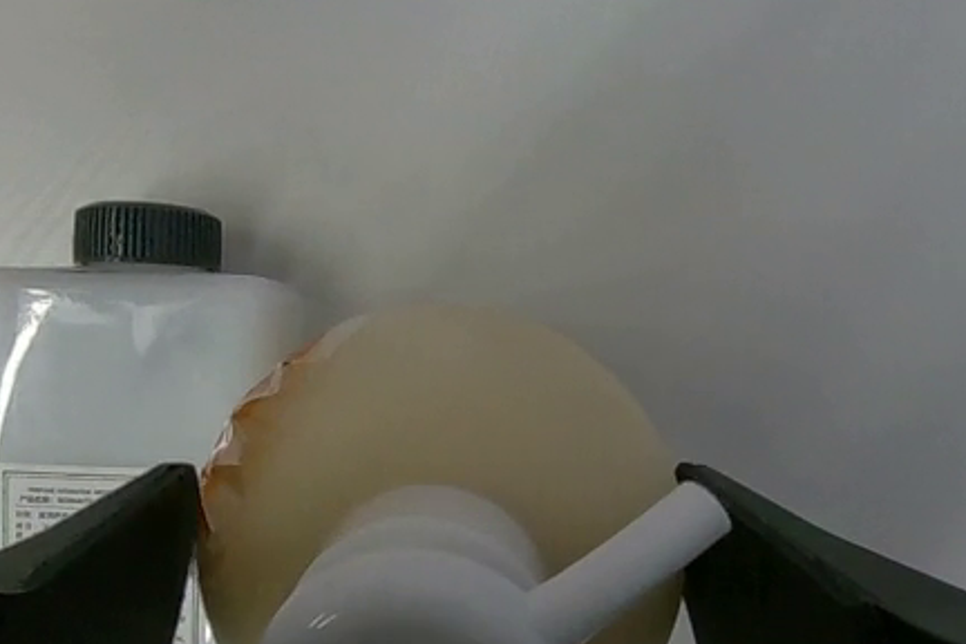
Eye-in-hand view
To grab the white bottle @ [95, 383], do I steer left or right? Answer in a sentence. Aligning the TCP with the white bottle @ [95, 383] requires a shift to the left.
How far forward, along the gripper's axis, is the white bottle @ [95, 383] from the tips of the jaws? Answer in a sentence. The white bottle @ [95, 383] lies ahead of the gripper tips, along the gripper axis, by 46 mm.
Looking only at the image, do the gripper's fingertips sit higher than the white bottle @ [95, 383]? No.
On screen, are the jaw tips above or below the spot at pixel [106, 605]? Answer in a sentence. In the picture, the jaw tips are above the spot at pixel [106, 605].
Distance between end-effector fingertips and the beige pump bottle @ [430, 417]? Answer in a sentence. The gap from the gripper tips to the beige pump bottle @ [430, 417] is around 29 mm.
